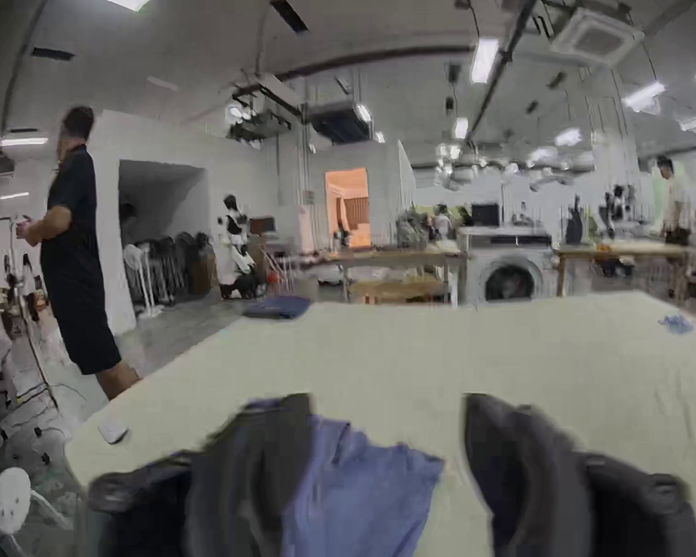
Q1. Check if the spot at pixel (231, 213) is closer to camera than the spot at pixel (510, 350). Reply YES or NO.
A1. NO

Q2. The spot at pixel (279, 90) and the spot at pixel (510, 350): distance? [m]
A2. around 4.9 meters

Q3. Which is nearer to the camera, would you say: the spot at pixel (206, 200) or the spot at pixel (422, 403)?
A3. the spot at pixel (422, 403)

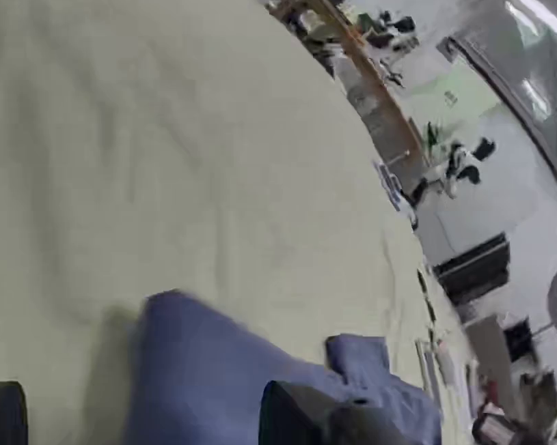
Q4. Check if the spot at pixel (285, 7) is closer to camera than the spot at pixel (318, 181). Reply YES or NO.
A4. NO

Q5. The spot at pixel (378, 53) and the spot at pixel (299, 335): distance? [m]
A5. around 4.8 meters

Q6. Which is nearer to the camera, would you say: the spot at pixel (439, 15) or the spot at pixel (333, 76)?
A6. the spot at pixel (333, 76)

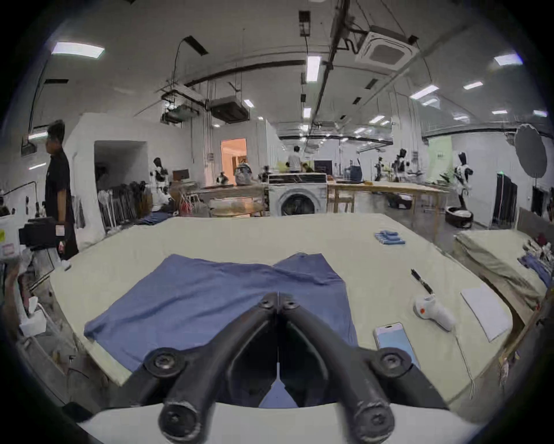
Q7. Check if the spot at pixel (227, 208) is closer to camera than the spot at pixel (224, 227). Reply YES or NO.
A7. NO

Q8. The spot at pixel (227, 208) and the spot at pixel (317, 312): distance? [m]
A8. around 2.0 meters

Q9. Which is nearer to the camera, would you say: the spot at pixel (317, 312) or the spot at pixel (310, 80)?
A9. the spot at pixel (317, 312)

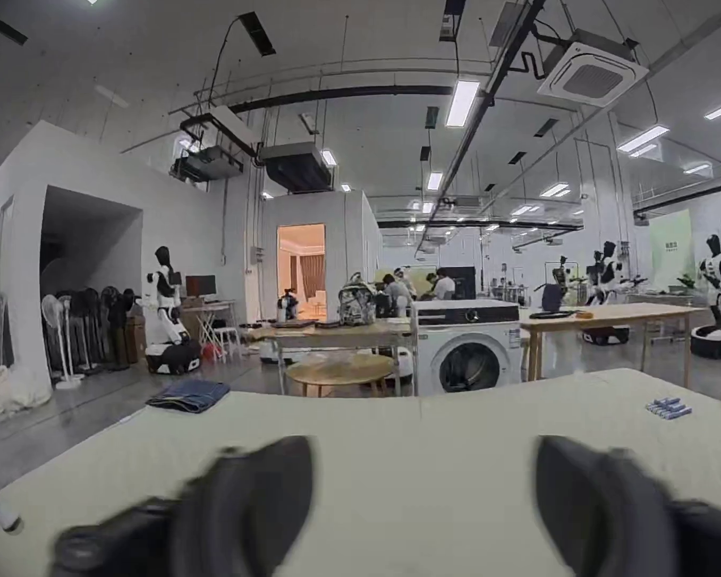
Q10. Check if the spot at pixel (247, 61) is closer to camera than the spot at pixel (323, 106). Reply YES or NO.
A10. YES

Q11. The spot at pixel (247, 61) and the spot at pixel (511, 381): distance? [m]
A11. around 6.6 meters

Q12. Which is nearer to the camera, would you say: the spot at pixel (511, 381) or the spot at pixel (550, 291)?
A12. the spot at pixel (511, 381)

